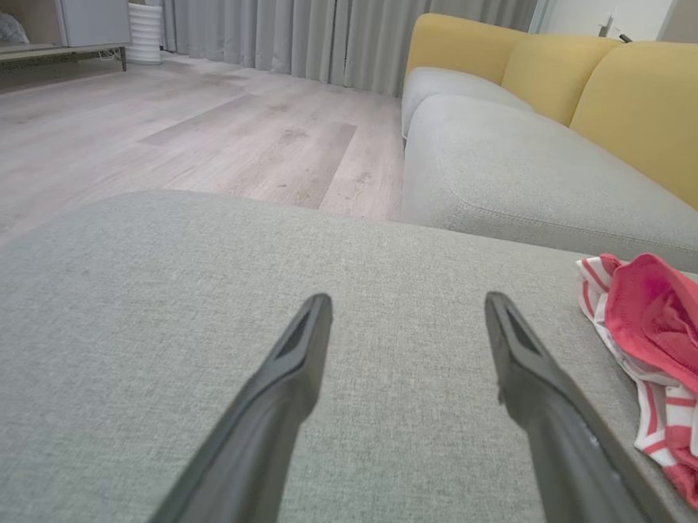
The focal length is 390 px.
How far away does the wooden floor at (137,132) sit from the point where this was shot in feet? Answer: About 5.3 feet.
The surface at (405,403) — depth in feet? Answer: About 0.6 feet.
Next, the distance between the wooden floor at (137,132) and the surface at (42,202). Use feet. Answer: About 2.1 feet.
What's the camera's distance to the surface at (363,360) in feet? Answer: About 0.7 feet.
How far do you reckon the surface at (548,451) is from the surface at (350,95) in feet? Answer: About 10.5 feet.
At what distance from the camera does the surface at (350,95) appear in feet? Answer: About 9.9 feet.
